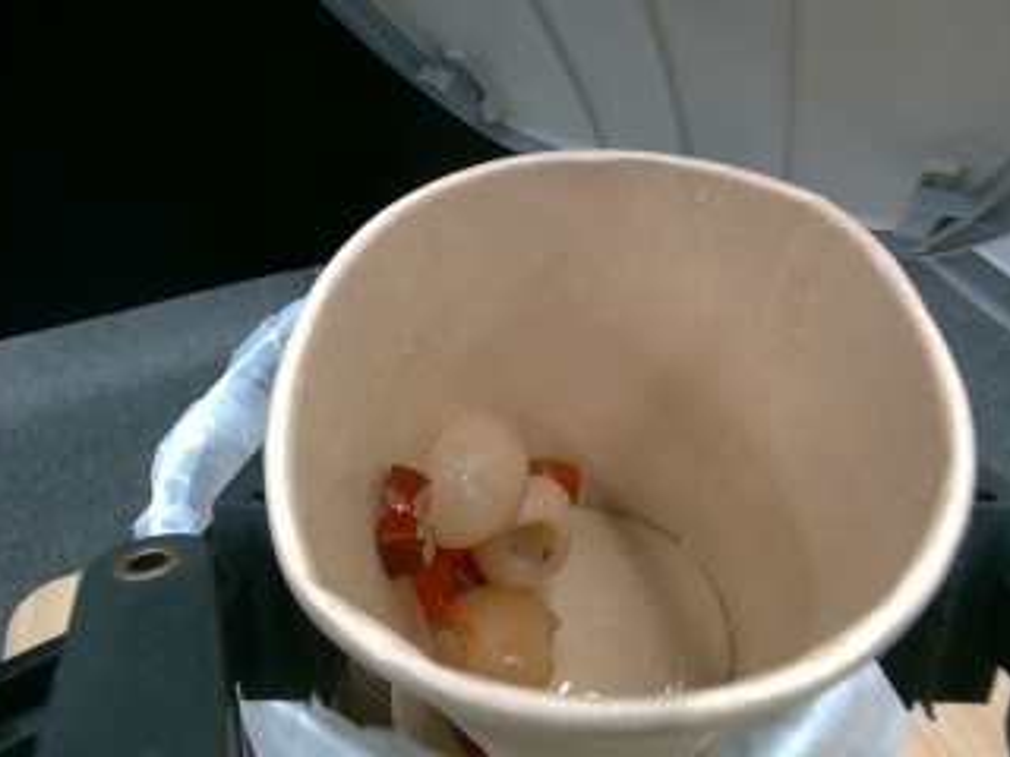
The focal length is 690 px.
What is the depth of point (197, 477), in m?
0.184
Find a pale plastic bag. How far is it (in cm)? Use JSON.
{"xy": [178, 512], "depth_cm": 17.3}
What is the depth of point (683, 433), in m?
0.139
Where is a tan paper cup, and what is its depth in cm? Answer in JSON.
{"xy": [639, 301], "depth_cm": 12.0}
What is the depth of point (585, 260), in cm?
11.3
